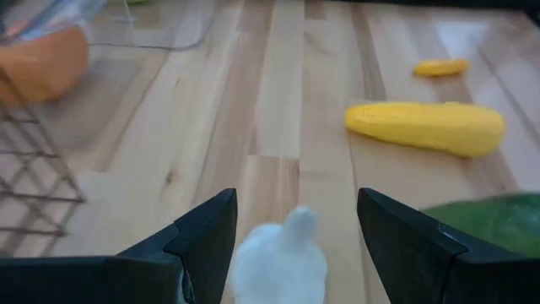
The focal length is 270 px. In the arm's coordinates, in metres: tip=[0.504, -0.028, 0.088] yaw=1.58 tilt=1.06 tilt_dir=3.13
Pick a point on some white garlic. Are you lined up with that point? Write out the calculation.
White garlic: at (280, 262)
Spot straight below the gripper: (292, 227)
Offset right in the picture ≈ -0.005 m
Offset up in the picture ≈ -0.008 m
Picture right, in the arm's axes = (cos(yaw), sin(yaw)) = (cos(1.58), sin(1.58)) = (-0.009, 1.000)
Picture up, in the arm's axes = (-sin(yaw), cos(yaw)) = (-1.000, -0.009)
Move = offset right × picture right + offset up × picture up = -0.005 × (-0.009, 1.000) + (-0.008) × (-1.000, -0.009) = (0.008, -0.005) m
Goal = tip + move = (0.504, -0.028) + (0.008, -0.005) = (0.512, -0.033) m
Length of the move = √(0.008² + (-0.005)²) = 0.009 m
Lined up (within 0.02 m)? 0.009 < 0.02, so yes
